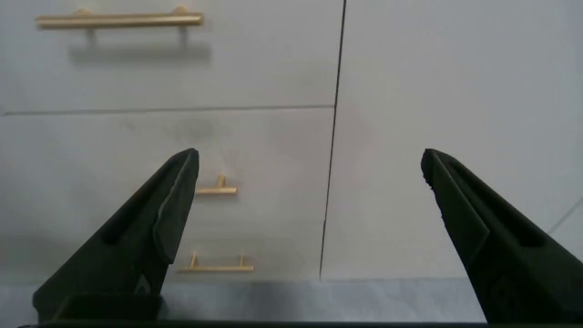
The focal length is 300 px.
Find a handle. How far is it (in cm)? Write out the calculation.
Pixel: (82, 19)
Edges: (35, 20), (203, 15)
Span in the image = √((203 − 35)² + (20 − 15)²) = 168 px
Actual span ≈ 14.3 cm
Distance from the camera = focal length × actual span / span in the image = 300 × 14.3 / 168 = 25.5 cm
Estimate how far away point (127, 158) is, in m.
0.407
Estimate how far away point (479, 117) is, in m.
0.374
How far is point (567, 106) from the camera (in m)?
0.366
